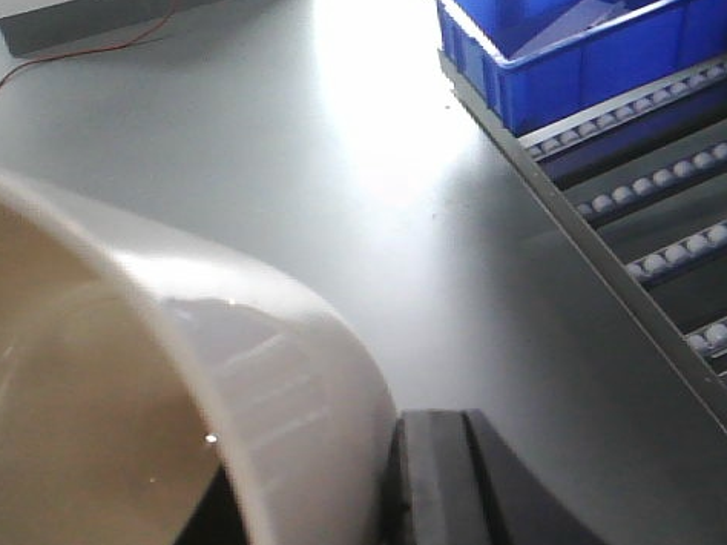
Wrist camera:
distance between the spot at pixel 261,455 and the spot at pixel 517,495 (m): 0.031
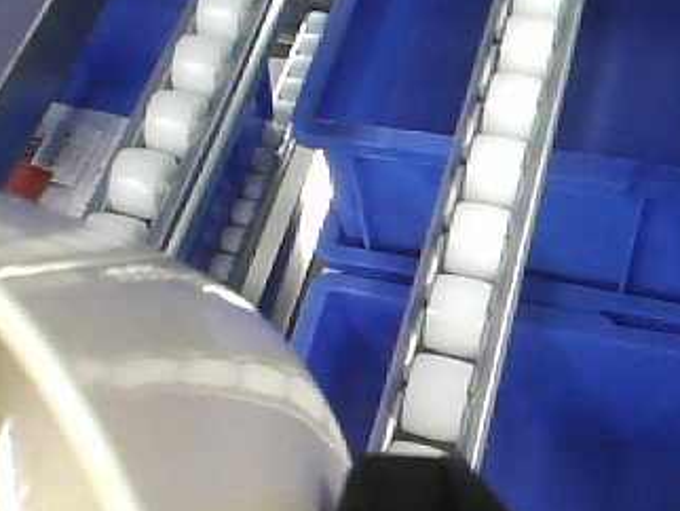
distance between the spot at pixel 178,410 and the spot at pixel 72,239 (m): 0.027
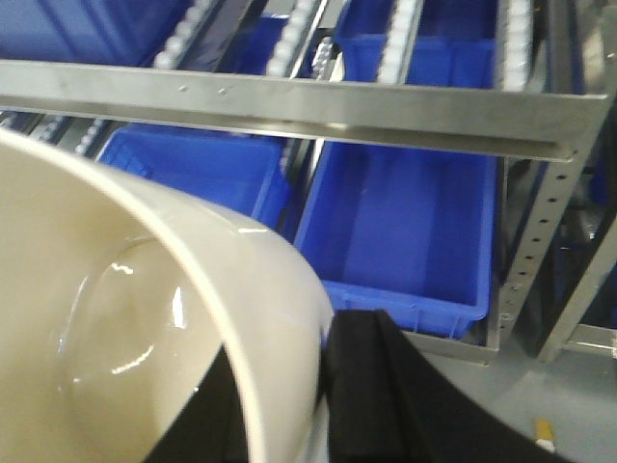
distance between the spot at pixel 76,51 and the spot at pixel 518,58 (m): 0.560
